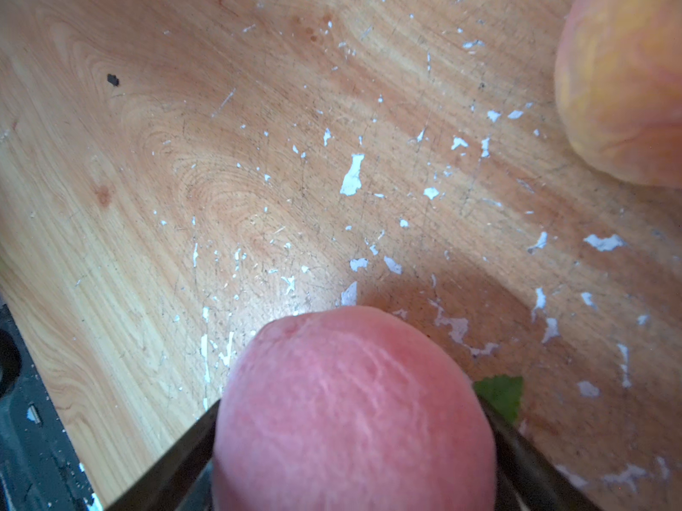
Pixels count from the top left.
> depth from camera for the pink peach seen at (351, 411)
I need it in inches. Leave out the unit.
2.4
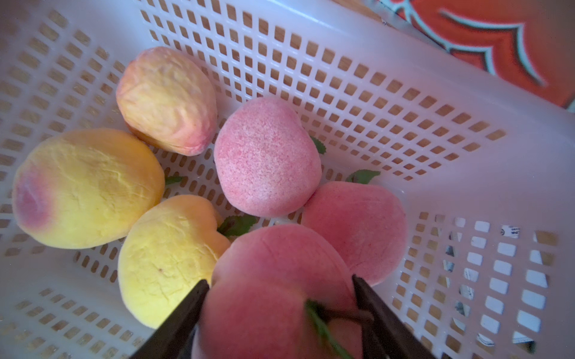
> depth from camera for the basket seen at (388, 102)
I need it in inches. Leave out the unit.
5.0
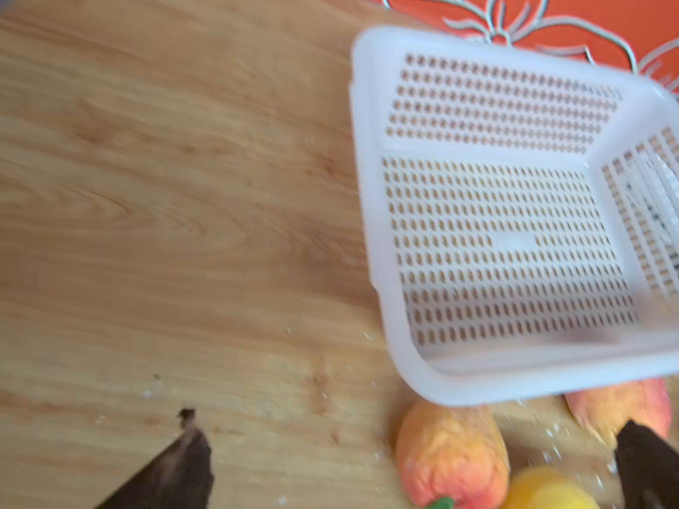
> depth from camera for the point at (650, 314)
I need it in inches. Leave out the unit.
14.1
